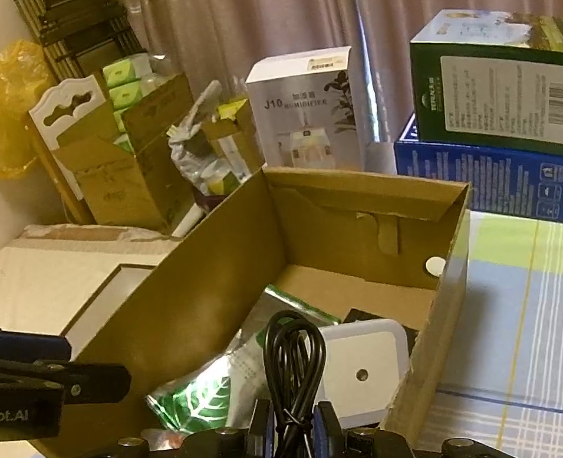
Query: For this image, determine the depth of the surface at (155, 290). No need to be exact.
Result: 14 in
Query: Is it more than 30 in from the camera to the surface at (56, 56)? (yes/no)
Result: Yes
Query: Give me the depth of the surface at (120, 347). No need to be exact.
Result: 12 in
